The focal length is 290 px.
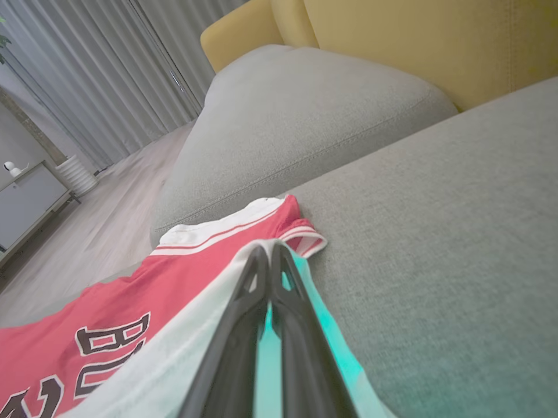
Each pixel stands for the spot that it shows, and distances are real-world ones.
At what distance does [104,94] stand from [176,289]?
3794mm

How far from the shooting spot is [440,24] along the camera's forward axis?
0.431m

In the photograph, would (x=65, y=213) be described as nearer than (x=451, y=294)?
No

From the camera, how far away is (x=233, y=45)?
2392mm

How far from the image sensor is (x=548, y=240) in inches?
5.24

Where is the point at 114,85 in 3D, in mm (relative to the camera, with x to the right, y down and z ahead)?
(-1835, -1382, 3186)

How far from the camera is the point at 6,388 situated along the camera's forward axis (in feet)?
0.684

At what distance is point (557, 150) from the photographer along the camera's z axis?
0.592 feet

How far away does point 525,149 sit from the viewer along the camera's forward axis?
0.194m

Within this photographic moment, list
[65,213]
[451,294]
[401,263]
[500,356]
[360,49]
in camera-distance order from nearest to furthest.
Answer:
[500,356], [451,294], [401,263], [360,49], [65,213]

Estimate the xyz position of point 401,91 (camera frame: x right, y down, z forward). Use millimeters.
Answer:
(183, -176, 450)

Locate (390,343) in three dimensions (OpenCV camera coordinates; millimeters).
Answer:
(49, 59, 123)

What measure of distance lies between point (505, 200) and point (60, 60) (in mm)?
4087

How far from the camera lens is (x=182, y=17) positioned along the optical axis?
9.694 feet

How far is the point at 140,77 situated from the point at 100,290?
11.698 feet

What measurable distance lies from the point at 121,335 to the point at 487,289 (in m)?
0.227

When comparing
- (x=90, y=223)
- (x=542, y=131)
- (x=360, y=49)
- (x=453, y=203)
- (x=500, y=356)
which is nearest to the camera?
(x=500, y=356)

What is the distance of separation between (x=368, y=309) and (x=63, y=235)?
8.321 ft

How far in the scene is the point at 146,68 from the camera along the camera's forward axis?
3.137m

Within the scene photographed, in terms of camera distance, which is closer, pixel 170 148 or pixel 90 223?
pixel 90 223

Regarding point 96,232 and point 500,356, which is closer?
point 500,356

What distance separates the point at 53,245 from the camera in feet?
6.491

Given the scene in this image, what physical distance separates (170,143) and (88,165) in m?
1.488
